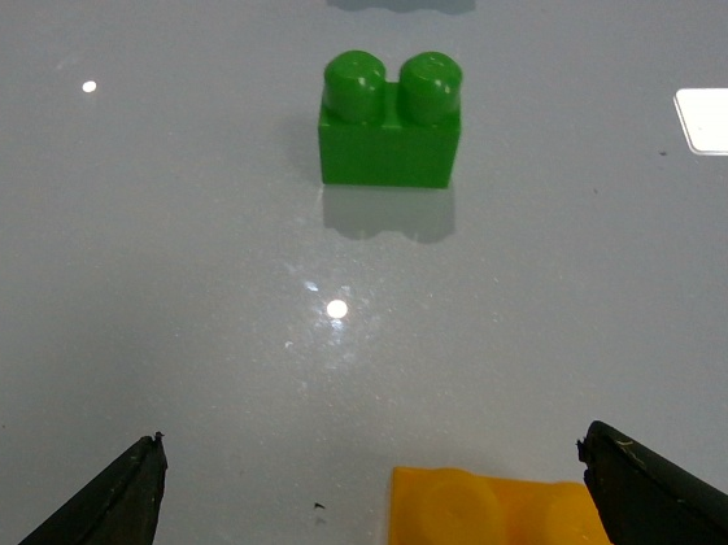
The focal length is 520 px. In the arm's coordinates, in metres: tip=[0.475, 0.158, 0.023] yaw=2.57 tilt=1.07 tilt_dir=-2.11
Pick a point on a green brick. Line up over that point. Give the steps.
Green brick: pixel (391, 121)
Where the gripper would land: (344, 522)
Offset right in the picture ≈ 0.021 m
Offset up in the picture ≈ 0.155 m
Picture right, in the arm's axes = (cos(yaw), sin(yaw)) = (cos(2.57), sin(2.57)) = (-0.841, 0.541)
Picture up, in the arm's axes = (-sin(yaw), cos(yaw)) = (-0.541, -0.841)
Move = offset right × picture right + offset up × picture up = 0.021 × (-0.841, 0.541) + 0.155 × (-0.541, -0.841) = (-0.102, -0.119) m
Target = tip + move = (0.475, 0.158) + (-0.102, -0.119) = (0.373, 0.039) m
Length of the move = √((-0.102)² + (-0.119)²) = 0.157 m
Lined up to begin with (within 0.02 m)? 0.157 ≥ 0.02, so no
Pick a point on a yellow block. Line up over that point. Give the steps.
Yellow block: pixel (500, 533)
Where the gripper would land: (344, 522)
Offset right in the picture ≈ 0.041 m
Offset up in the picture ≈ -0.010 m
Picture right, in the arm's axes = (cos(yaw), sin(yaw)) = (cos(2.57), sin(2.57)) = (-0.841, 0.541)
Picture up, in the arm's axes = (-sin(yaw), cos(yaw)) = (-0.541, -0.841)
Move = offset right × picture right + offset up × picture up = 0.041 × (-0.841, 0.541) + (-0.010) × (-0.541, -0.841) = (-0.029, 0.031) m
Target = tip + move = (0.475, 0.158) + (-0.029, 0.031) = (0.446, 0.189) m
Length of the move = √((-0.029)² + 0.031²) = 0.042 m
Lined up to begin with (within 0.02 m)? 0.042 ≥ 0.02, so no
